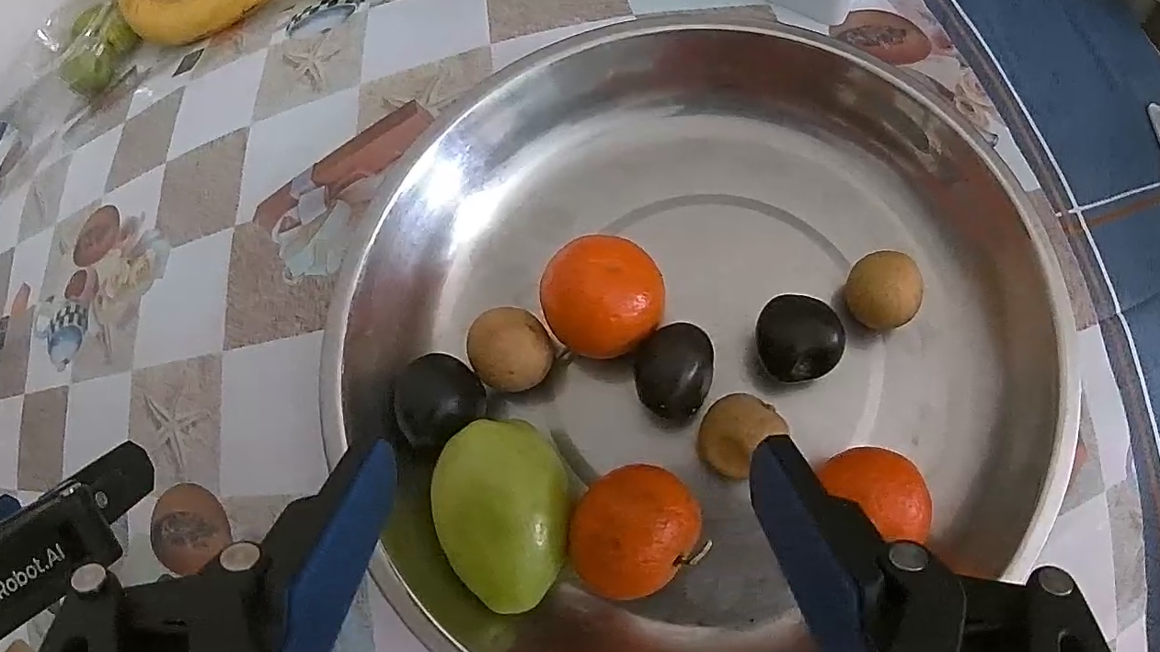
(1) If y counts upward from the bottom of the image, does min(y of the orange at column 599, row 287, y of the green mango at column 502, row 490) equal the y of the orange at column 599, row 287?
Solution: no
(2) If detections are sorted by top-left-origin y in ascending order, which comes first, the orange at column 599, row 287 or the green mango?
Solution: the orange
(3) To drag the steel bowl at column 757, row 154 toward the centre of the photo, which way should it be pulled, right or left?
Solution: left
